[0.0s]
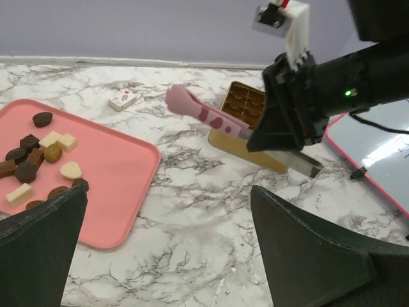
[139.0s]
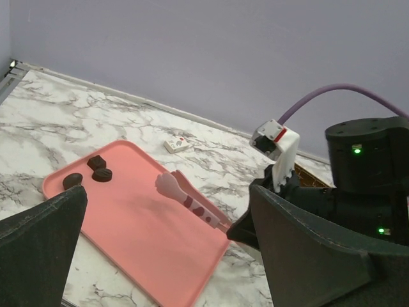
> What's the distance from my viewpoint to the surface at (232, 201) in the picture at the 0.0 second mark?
0.513m
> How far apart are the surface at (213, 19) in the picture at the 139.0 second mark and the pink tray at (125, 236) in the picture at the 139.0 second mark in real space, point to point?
0.519m
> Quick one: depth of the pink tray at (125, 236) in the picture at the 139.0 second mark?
0.434m
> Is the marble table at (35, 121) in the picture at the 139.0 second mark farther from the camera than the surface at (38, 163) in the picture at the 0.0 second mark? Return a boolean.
True
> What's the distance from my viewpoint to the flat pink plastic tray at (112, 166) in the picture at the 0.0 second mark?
0.481m
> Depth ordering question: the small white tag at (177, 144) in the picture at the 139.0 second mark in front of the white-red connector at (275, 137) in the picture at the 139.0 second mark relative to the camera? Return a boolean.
False
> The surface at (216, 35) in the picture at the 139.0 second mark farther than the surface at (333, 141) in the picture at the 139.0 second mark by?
0.397m
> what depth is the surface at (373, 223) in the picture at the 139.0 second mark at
0.278m
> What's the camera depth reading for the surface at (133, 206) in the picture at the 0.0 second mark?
0.443m
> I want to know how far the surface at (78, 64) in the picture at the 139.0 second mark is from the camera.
0.682m
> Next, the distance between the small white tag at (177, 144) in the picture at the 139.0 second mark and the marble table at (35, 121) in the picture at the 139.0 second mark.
0.305m
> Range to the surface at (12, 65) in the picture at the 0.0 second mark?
0.572m
